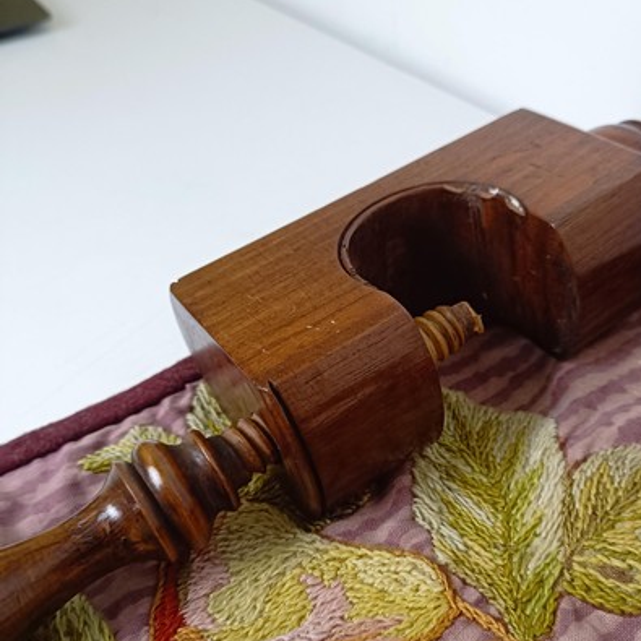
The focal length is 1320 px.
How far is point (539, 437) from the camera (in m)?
0.295
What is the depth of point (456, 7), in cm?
42.2
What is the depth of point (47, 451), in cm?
29.7
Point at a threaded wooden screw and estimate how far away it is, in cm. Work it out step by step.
Location: (448, 328)
Opposite edges: (424, 339), (477, 314)
Size in pixels = √((477 − 424)² + (339 − 314)²) = 59 px
Real size ≈ 1.3 cm
Depth = focal length × real size / size in pixels = 1320 × 1.3 / 59 = 29.1 cm
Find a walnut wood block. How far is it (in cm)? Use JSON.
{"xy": [416, 257], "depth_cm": 31.4}
